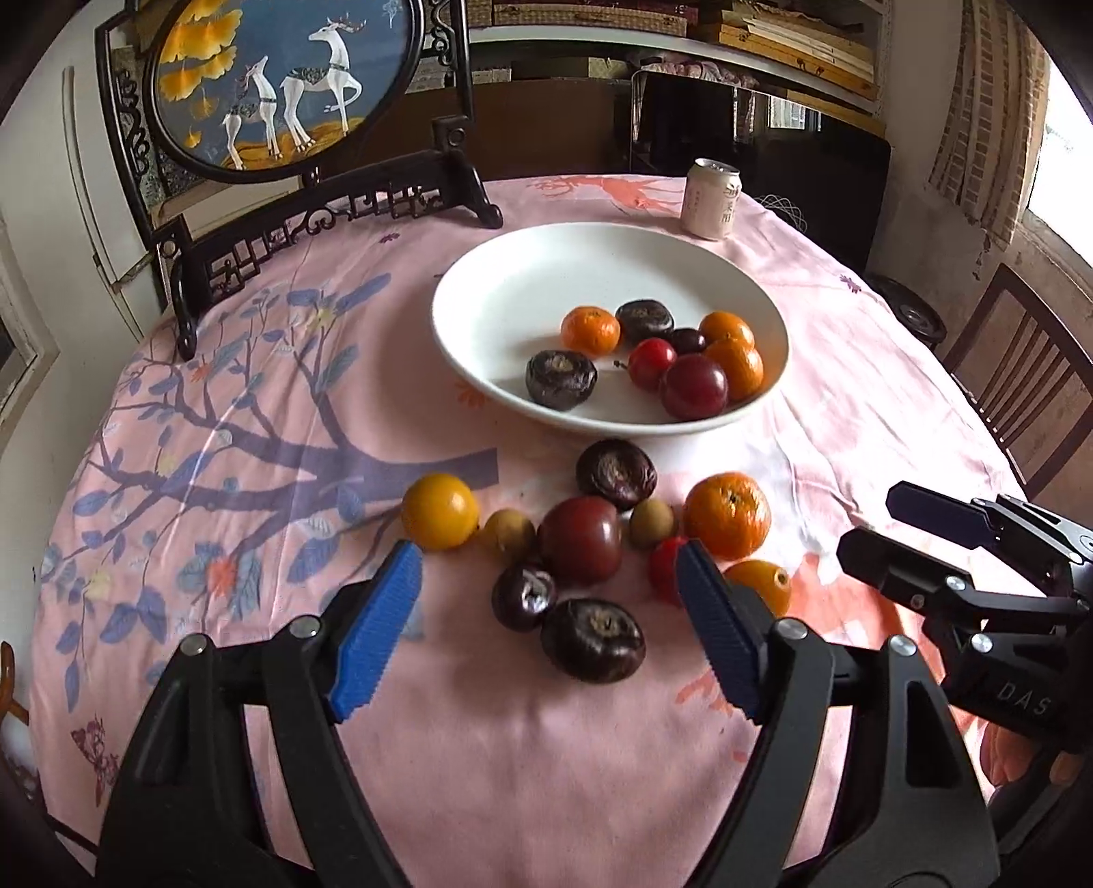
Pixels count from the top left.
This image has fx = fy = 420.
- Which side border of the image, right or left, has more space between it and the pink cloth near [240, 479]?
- right
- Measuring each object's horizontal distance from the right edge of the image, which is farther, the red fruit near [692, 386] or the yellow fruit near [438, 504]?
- the yellow fruit
